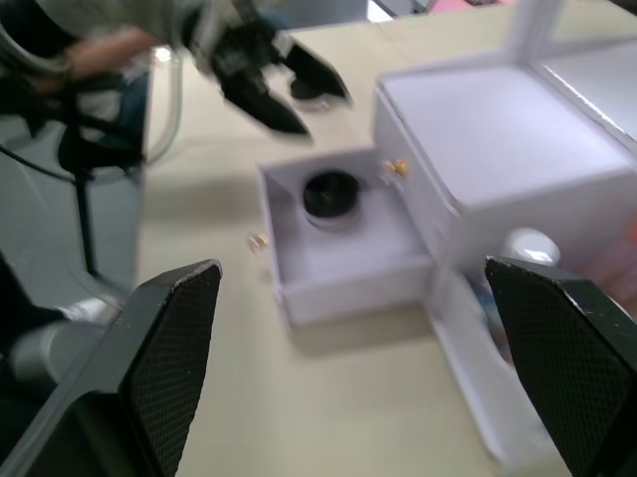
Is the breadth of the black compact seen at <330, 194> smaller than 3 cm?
nope

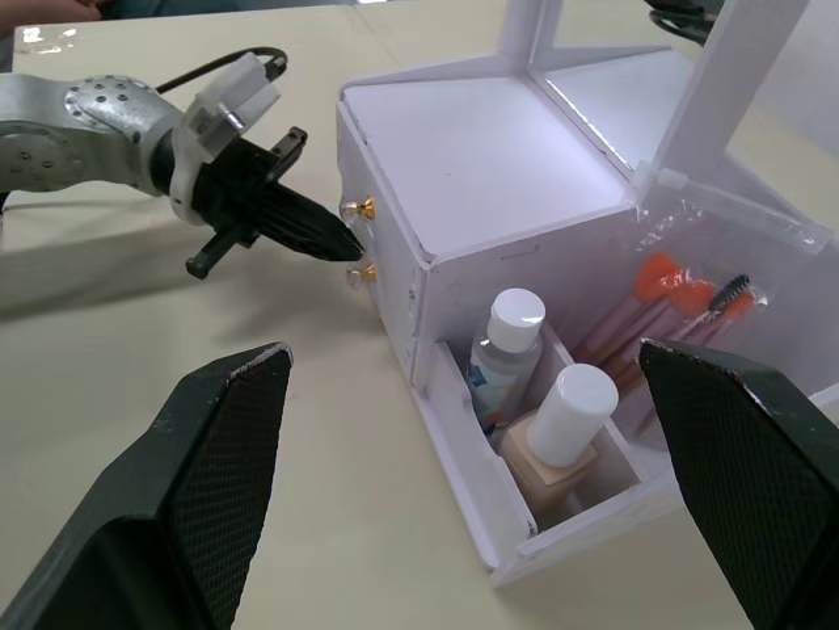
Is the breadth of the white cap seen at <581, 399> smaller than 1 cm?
nope

